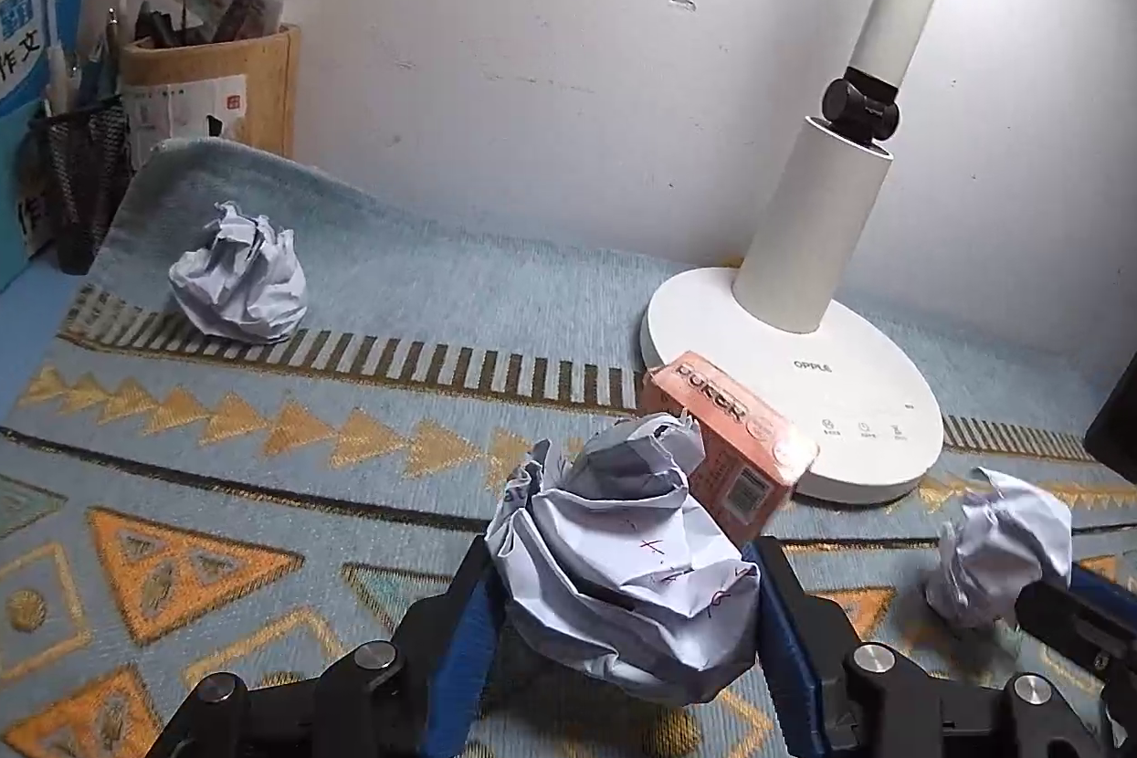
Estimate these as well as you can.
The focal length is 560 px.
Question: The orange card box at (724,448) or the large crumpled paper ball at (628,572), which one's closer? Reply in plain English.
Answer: Comparing the large crumpled paper ball at (628,572) and the orange card box at (724,448), the smaller distance from the camera belongs to the large crumpled paper ball.

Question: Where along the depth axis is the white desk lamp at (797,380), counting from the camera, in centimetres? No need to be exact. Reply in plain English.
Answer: From the lens, the white desk lamp at (797,380) is about 23 centimetres away.

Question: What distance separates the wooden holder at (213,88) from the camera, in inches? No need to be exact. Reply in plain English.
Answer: The wooden holder at (213,88) sits 6 inches from the camera.

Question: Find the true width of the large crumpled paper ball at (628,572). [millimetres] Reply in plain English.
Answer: Edge to edge, the large crumpled paper ball at (628,572) spans 45 millimetres.

